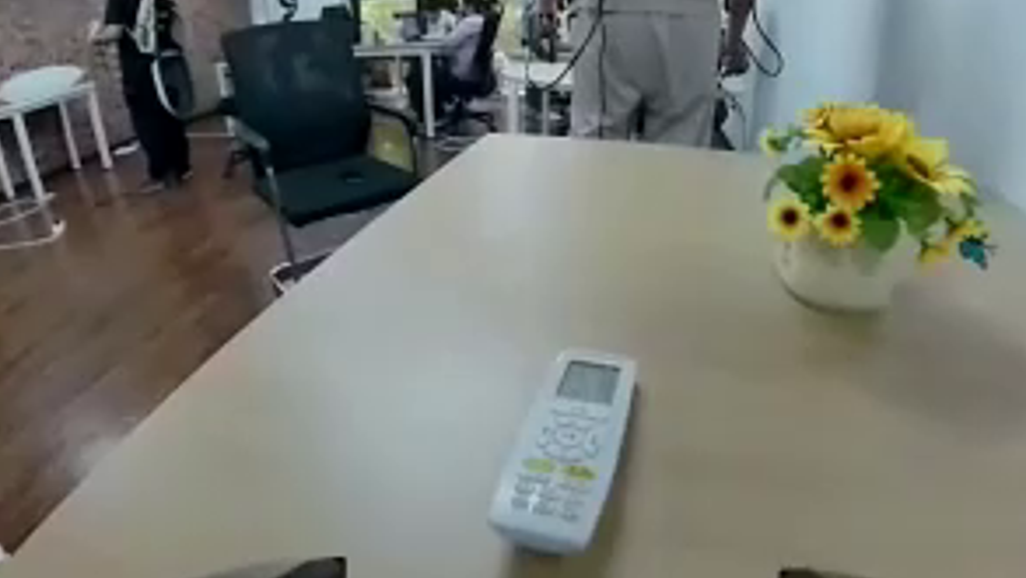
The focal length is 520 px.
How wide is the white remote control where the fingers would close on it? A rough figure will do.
53 mm
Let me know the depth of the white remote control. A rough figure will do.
259 mm
